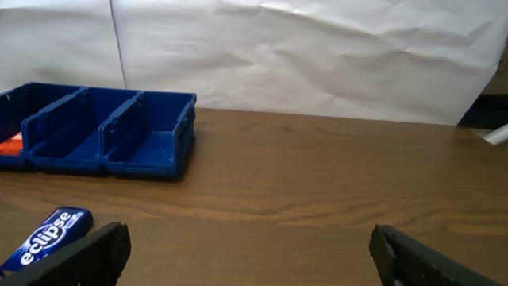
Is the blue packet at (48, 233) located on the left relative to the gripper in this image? Yes.
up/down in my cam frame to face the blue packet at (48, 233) Down.
